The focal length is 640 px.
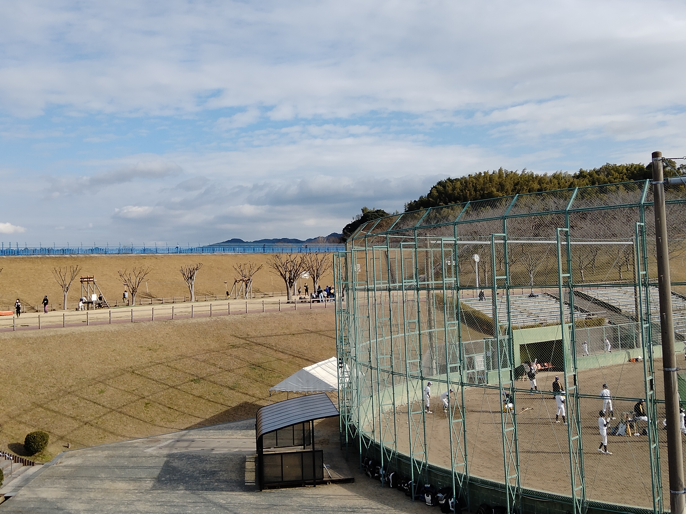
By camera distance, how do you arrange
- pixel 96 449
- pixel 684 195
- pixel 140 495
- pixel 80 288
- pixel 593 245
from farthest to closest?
pixel 80 288, pixel 593 245, pixel 96 449, pixel 140 495, pixel 684 195

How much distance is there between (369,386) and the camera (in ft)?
86.7

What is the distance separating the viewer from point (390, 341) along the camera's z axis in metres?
21.6

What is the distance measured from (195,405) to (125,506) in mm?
12847

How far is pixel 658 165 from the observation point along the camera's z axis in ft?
45.0

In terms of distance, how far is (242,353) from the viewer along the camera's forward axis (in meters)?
39.1

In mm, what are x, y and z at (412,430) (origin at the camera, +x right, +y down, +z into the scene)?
(2667, 6635, 24653)

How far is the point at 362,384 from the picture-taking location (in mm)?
27003

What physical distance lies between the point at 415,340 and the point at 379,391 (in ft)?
58.5

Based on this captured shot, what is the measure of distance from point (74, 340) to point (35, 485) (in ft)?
46.9

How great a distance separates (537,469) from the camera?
19998 mm

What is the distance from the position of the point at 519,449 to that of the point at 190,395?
18286 millimetres

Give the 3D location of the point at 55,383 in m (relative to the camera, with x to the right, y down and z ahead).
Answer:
(-14.38, 6.30, 32.41)

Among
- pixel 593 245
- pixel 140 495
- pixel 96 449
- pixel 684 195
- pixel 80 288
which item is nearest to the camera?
pixel 684 195

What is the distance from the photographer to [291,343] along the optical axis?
41.7 m

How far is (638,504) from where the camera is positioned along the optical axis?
1647 centimetres

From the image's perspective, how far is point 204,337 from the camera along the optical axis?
39846 millimetres

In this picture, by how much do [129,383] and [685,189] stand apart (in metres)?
28.1

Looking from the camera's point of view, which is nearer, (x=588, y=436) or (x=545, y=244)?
(x=588, y=436)

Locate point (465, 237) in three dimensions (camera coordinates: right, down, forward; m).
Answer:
(7.38, -1.19, 38.40)

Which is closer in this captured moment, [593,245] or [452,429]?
[452,429]

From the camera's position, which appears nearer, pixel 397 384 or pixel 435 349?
pixel 397 384

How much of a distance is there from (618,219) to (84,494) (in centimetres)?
2686
